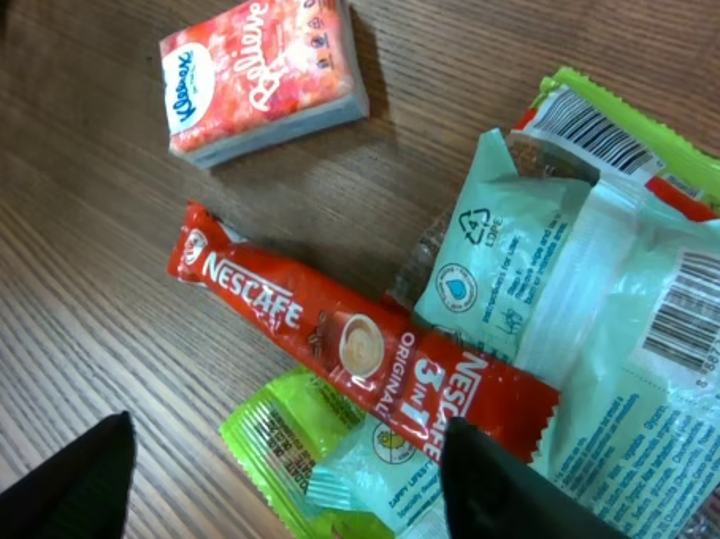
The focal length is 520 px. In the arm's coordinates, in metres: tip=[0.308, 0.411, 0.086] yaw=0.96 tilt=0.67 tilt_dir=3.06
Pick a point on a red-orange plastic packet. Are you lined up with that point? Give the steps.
Red-orange plastic packet: pixel (424, 381)
Spot straight below the gripper: (361, 400)
Error right in the picture ≈ 0.018 m
Error up in the picture ≈ 0.006 m
Picture right, in the arm's axes = (cos(yaw), sin(yaw)) = (cos(0.96), sin(0.96)) = (0.574, 0.819)
Picture up, in the arm's axes = (-sin(yaw), cos(yaw)) = (-0.819, 0.574)
Move = error right * picture right + error up * picture up = 0.018 * (0.574, 0.819) + 0.006 * (-0.819, 0.574) = (0.005, 0.018) m
New position = tip + move = (0.308, 0.411) + (0.005, 0.018) = (0.313, 0.429) m
Length of the move = sqrt(0.005^2 + 0.018^2) = 0.019 m
Lined up (within 0.02 m)? 0.019 < 0.02, so yes
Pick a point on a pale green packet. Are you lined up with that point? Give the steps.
Pale green packet: pixel (660, 340)
Spot straight below the gripper: (361, 400)
Error right in the picture ≈ 0.068 m
Error up in the picture ≈ 0.018 m
Picture right, in the arm's axes = (cos(yaw), sin(yaw)) = (cos(0.96), sin(0.96)) = (0.574, 0.819)
Picture up, in the arm's axes = (-sin(yaw), cos(yaw)) = (-0.819, 0.574)
Move = error right * picture right + error up * picture up = 0.068 * (0.574, 0.819) + 0.018 * (-0.819, 0.574) = (0.024, 0.066) m
New position = tip + move = (0.308, 0.411) + (0.024, 0.066) = (0.332, 0.477) m
Length of the move = sqrt(0.024^2 + 0.066^2) = 0.070 m
Lined up (within 0.02 m)? 0.070 >= 0.02, so no
